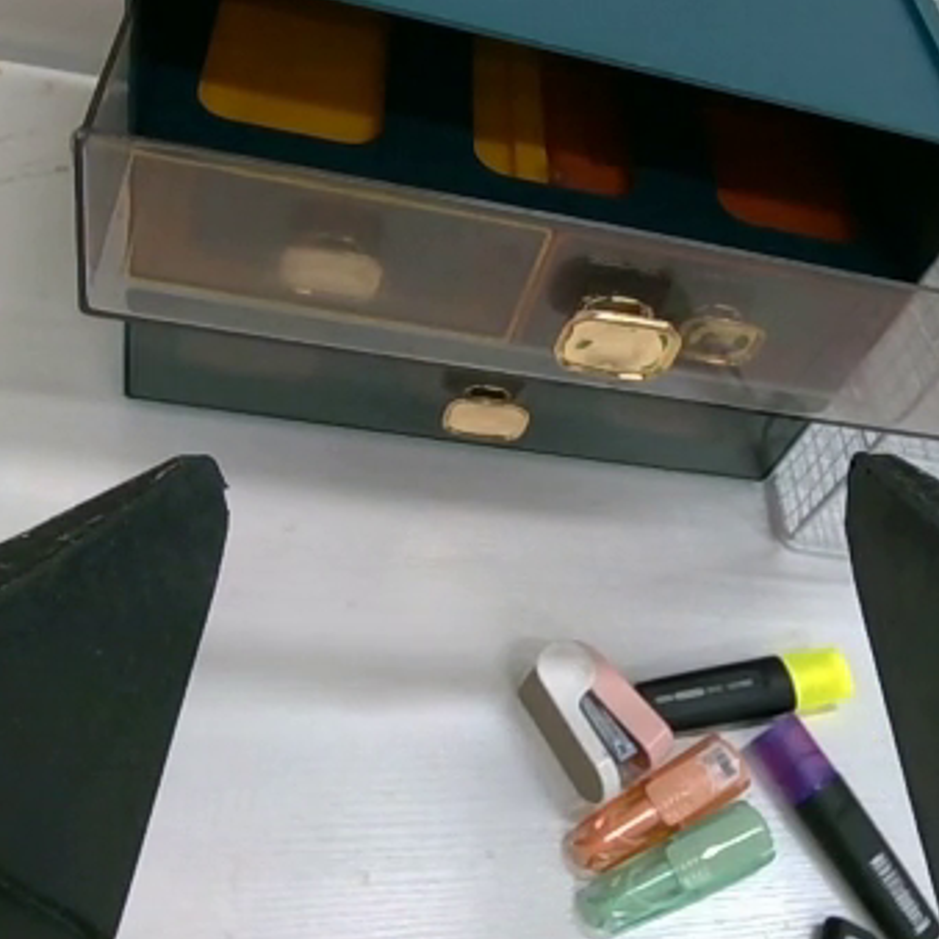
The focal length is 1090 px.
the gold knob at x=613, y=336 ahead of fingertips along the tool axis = 13.6 centimetres
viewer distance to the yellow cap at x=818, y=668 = 50.0 centimetres
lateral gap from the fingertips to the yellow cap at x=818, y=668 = 12.1 centimetres right
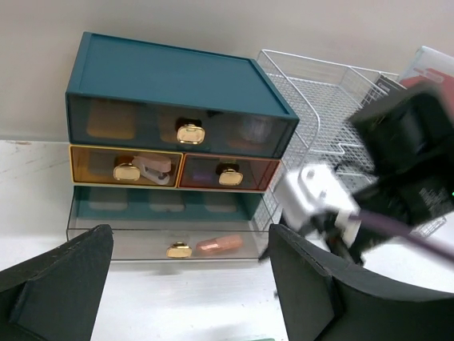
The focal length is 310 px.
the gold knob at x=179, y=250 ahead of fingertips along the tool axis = 15.2 centimetres
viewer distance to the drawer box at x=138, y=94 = 41.2 centimetres
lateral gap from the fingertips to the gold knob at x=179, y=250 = 2.5 centimetres left
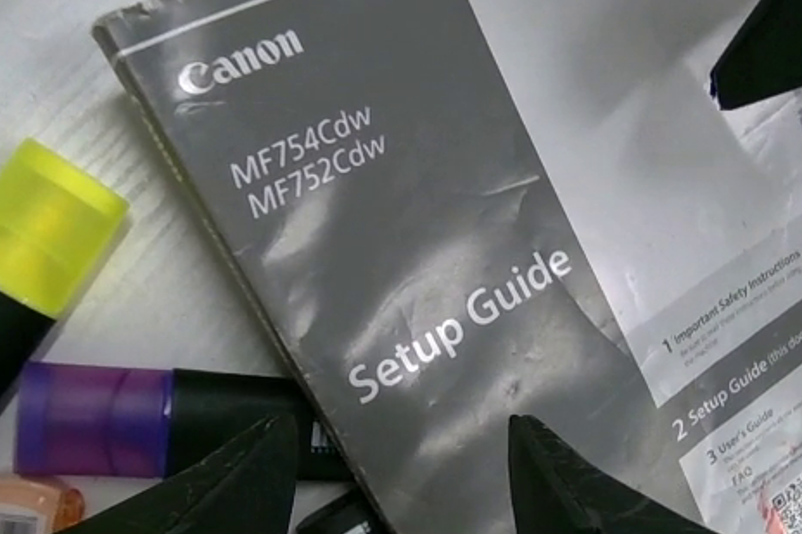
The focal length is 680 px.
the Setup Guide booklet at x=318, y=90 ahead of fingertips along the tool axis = 6.7 centimetres
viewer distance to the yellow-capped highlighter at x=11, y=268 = 14.7 centimetres
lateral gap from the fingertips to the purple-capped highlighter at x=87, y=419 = 7.2 centimetres left
